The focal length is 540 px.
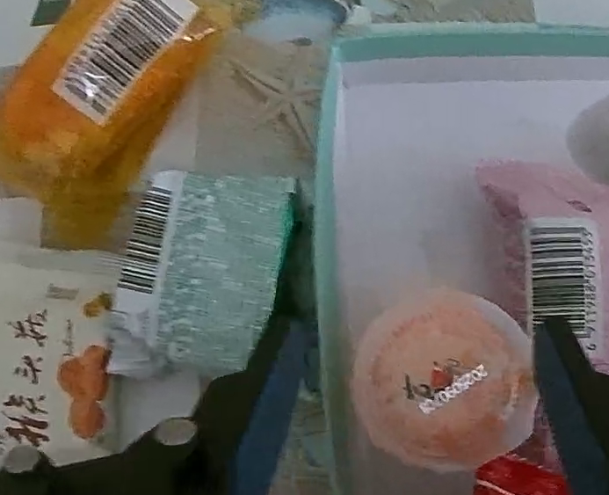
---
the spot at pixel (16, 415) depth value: 0.166 meters
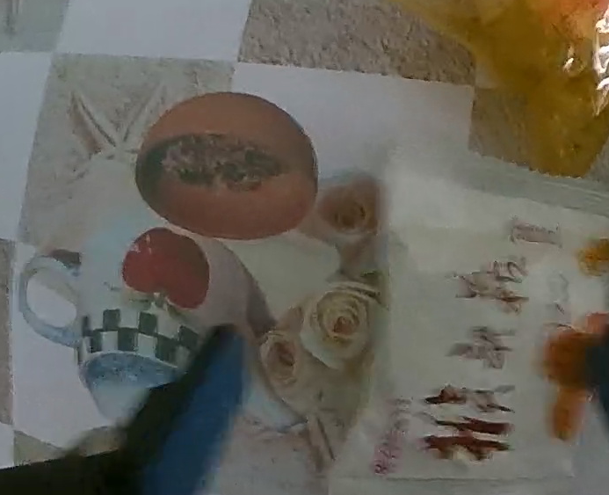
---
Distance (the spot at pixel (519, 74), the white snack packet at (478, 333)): 0.059 meters
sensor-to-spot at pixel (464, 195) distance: 0.126 meters
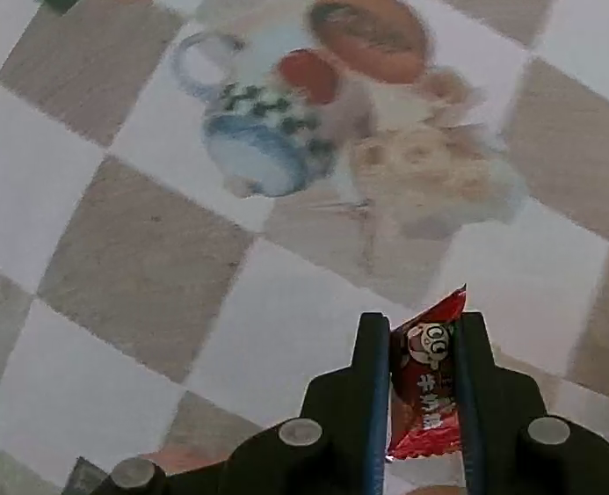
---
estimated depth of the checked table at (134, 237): 0.192 meters
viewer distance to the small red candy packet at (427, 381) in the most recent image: 0.115 meters
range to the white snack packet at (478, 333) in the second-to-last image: 0.113 meters
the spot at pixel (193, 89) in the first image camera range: 0.197 meters
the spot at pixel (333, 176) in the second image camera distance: 0.140 meters
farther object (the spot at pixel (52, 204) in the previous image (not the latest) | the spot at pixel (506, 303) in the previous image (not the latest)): the spot at pixel (52, 204) in the previous image (not the latest)
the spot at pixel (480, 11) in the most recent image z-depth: 0.208 meters
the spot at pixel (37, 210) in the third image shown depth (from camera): 0.191 meters
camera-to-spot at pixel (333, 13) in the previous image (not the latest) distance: 0.141 meters
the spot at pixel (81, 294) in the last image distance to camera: 0.189 meters
